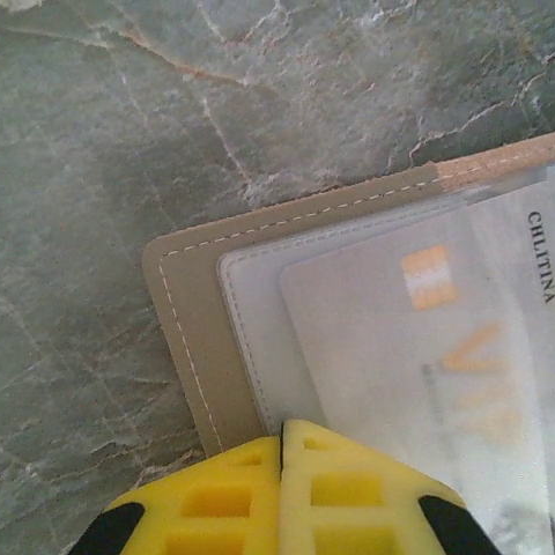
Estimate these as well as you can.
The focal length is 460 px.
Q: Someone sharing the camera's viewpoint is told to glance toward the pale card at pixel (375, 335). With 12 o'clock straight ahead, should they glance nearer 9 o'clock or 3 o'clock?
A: 3 o'clock
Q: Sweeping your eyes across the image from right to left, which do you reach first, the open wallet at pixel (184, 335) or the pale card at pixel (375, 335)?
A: the pale card
